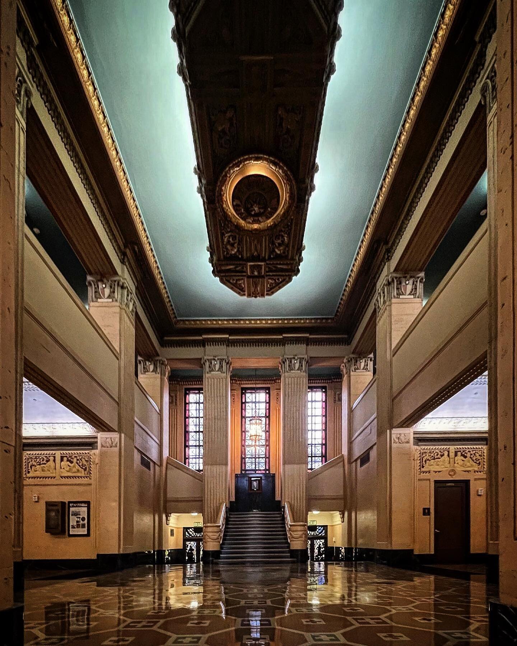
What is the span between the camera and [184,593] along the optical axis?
8336 millimetres

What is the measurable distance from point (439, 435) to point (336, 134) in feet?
23.6

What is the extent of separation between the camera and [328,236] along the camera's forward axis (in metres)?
13.0

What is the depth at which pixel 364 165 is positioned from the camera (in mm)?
10430

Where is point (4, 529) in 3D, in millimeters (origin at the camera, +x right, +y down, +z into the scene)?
(-1510, 1227, 3934)

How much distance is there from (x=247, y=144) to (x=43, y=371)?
13.3ft

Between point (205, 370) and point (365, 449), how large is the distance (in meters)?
5.23

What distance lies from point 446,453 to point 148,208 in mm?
8127

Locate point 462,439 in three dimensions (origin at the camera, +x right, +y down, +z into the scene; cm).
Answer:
(440, 251, 1426)

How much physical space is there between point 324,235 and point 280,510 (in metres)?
11.5

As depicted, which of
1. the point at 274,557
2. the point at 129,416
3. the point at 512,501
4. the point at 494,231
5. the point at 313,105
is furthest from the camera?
the point at 274,557

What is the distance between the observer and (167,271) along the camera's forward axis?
1498 centimetres

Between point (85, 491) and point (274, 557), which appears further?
point (274, 557)

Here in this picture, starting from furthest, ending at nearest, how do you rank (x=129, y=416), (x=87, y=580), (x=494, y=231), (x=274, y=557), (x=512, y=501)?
(x=274, y=557) → (x=129, y=416) → (x=87, y=580) → (x=494, y=231) → (x=512, y=501)

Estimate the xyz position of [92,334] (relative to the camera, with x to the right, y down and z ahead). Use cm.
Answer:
(-280, 19, 1114)

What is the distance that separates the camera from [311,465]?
23.7 m

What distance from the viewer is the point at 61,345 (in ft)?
30.2

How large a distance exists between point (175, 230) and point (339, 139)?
4259 mm

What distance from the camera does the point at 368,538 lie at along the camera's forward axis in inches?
619

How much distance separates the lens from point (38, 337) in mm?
8289

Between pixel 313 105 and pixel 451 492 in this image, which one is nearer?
pixel 313 105

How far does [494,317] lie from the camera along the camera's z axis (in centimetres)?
654
